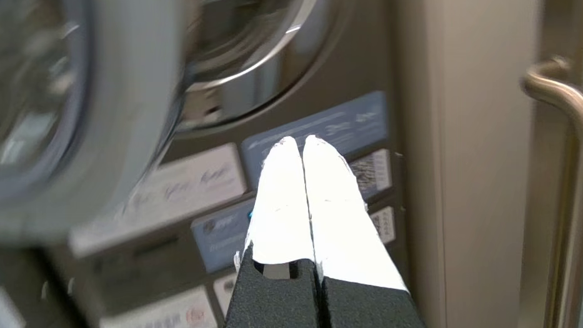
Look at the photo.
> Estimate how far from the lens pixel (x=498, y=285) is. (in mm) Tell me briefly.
Pixel (x=498, y=285) sits 1023 mm from the camera.
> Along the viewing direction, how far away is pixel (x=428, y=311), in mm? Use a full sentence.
Relative to the camera, pixel (x=428, y=311) sits at a depth of 1030 mm.
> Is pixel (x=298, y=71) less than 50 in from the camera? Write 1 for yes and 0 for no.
1
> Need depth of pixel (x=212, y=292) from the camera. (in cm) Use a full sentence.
Relative to the camera, pixel (x=212, y=292) sits at a depth of 70 cm.
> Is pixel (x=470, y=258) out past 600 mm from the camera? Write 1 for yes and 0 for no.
1
